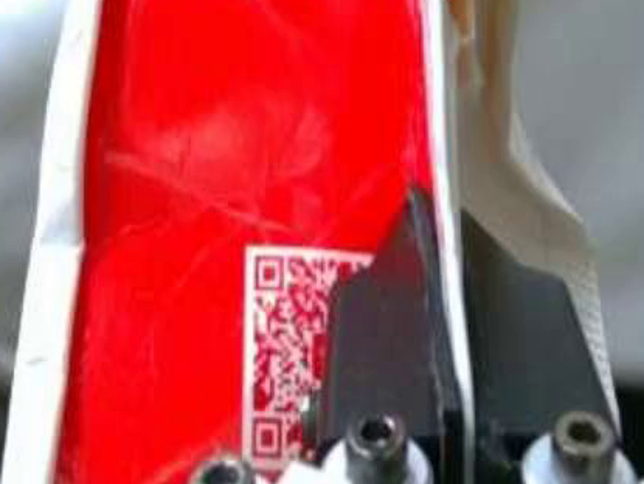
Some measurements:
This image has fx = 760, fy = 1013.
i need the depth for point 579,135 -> ~34 centimetres
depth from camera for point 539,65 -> ~33 centimetres
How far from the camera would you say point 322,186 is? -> ~14 centimetres
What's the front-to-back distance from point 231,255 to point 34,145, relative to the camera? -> ~16 centimetres
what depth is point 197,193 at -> ~14 centimetres
